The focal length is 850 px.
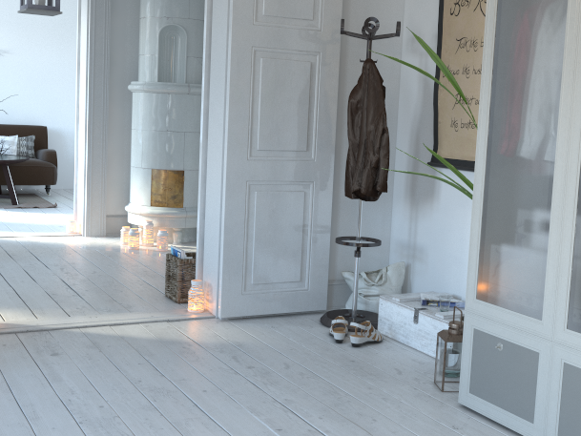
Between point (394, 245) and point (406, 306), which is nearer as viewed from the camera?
point (406, 306)

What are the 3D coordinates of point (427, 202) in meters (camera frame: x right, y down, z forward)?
(0.78, -0.09, 4.82)

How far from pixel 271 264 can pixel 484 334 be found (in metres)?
1.66

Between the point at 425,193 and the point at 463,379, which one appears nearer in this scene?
the point at 463,379

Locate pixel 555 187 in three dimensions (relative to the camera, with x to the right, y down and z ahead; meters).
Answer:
(0.92, -0.11, 2.94)

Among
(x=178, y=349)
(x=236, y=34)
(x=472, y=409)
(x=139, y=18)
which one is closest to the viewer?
(x=472, y=409)

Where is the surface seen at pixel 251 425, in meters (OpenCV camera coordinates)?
(-0.14, 0.76, 3.12)

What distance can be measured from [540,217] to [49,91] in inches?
295

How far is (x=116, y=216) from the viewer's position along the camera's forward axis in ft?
24.5

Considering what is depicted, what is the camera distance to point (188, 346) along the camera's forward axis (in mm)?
4104

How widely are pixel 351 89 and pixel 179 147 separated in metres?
2.46

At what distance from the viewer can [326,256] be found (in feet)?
16.0

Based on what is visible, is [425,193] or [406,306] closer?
[406,306]

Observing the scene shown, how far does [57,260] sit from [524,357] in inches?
156

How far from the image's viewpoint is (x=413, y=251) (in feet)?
16.2

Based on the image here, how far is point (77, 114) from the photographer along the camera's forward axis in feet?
24.4

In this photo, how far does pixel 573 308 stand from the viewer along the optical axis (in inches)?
196

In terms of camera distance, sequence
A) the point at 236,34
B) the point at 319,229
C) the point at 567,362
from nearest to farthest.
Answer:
the point at 567,362
the point at 236,34
the point at 319,229

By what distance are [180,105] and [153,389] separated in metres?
3.86

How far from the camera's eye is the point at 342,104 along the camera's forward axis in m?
4.88

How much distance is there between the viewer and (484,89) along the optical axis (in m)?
3.26

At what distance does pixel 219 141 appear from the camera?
460cm

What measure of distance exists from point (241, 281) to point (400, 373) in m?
1.16
